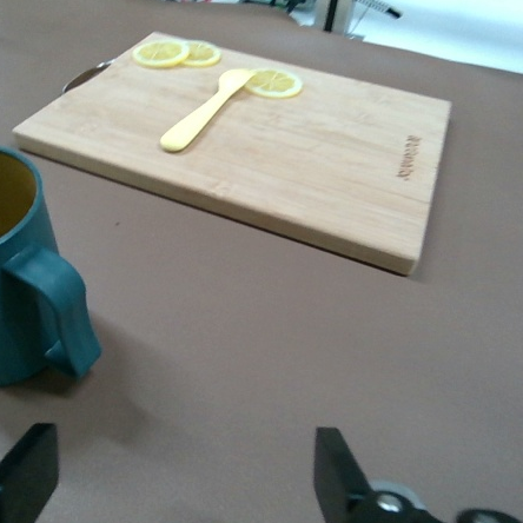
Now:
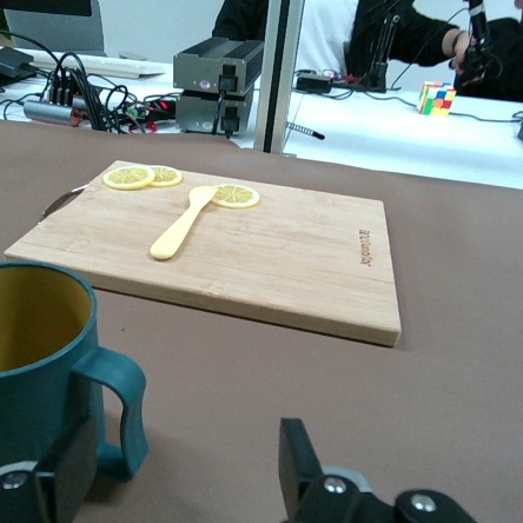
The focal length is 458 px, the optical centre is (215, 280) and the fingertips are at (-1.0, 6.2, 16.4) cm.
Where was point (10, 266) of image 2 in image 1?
out of view
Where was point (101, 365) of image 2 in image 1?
[33, 266]
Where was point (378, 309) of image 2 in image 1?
[399, 231]
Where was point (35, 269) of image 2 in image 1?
out of view
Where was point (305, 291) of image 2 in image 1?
[321, 202]
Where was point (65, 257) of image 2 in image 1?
[72, 140]
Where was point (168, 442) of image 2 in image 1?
[134, 345]
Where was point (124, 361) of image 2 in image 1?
[60, 264]
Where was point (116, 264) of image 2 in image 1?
[121, 152]
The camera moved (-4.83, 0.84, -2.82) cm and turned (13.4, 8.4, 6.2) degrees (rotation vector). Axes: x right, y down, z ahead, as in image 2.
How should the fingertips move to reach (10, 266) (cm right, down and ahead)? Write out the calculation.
In image 1: out of view, so can't triangulate
Estimated depth ≈ 23.4 cm
Right of the camera = (x - centre x) · depth / focal length = (10 - 215) · 23.4 / 458 = -10.5 cm
Down from the camera = (y - centre y) · depth / focal length = (266 - 280) · 23.4 / 458 = -0.7 cm
From the fingertips = (right, down, depth) - fingertips = (-10.5, -0.7, 23.4) - (-1.0, 6.2, 16.4) = (-9.5, -6.9, 7.0) cm
Would closing now pinch that exact spot? no
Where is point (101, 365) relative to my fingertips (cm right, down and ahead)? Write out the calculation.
In image 1: (33, 266)
Lens distortion: small
Without the rotation = (33, 266) rotated by (-13.4, -8.4, -6.2) degrees = (-51, 403)
Shift in x = -51 - 101 = -152 px
Pixels from centre = -51 - 215 = -266 px
Depth = (focal length · move right - pixels from centre · move ahead) / shift = (458 · (-4.83) - (-266) · (-2.82)) / (-152) = (-2212.14 - 750.12) / (-152) = -2962.26 / (-152) = 19.5 cm
Right of the camera = (x - centre x) · depth / focal length = (101 - 215) · 19.5 / 458 = -4.9 cm
Down from the camera = (y - centre y) · depth / focal length = (365 - 280) · 19.5 / 458 = 3.6 cm
From the fingertips = (right, down, depth) - fingertips = (-4.9, 3.6, 19.5) - (-1.0, 6.2, 16.4) = (-3.9, -2.6, 3.1) cm
Would closing now pinch that exact spot? no
